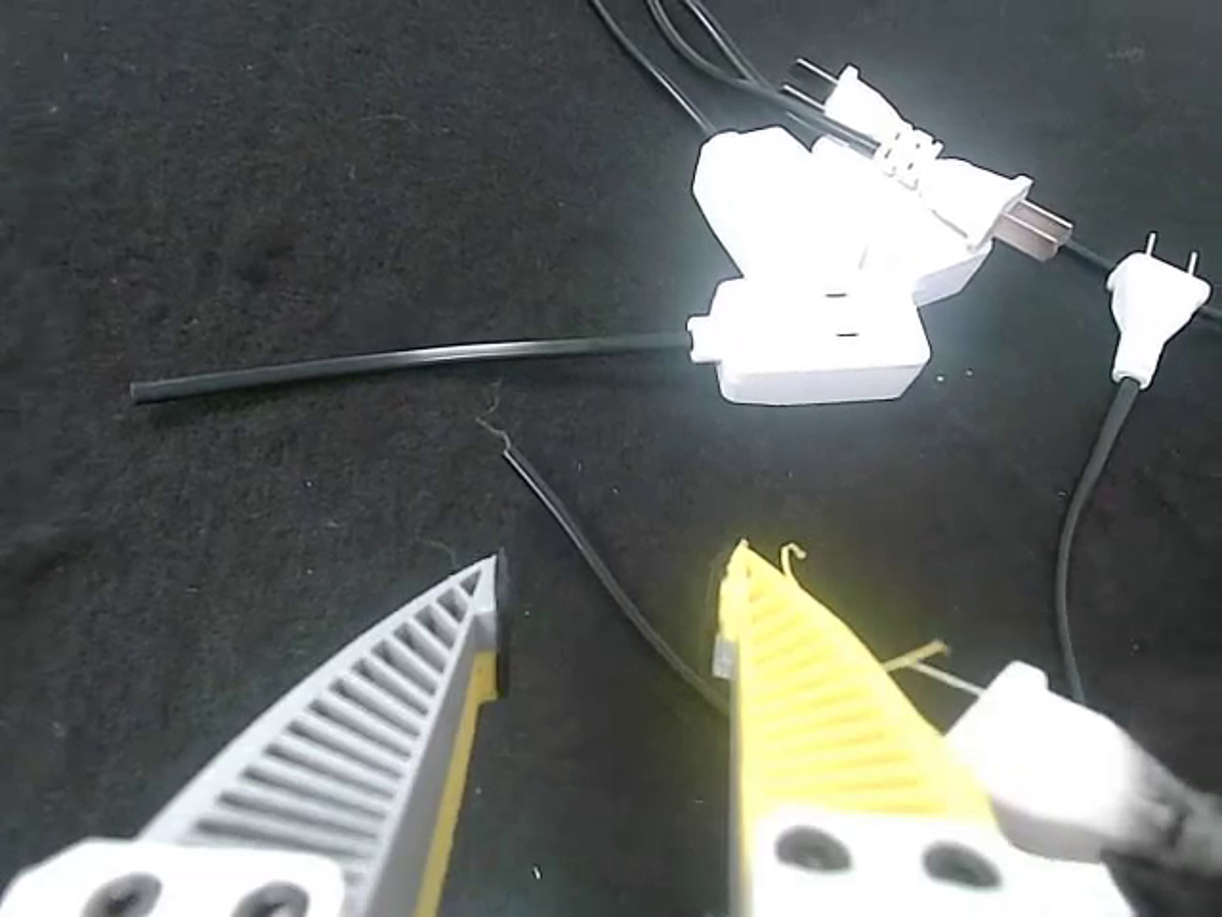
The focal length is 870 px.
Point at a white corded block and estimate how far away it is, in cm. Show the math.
Position in the image: (783, 344)
Endpoints: (694, 341), (927, 341)
Apparent span = 927 − 694 = 233 px
Actual span ≈ 5.6 cm
Distance from the camera = focal length × actual span ÷ apparent span = 870 × 5.6 ÷ 233 = 20.9 cm
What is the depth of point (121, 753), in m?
0.164
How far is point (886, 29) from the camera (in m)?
0.300
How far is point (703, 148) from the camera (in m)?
0.247
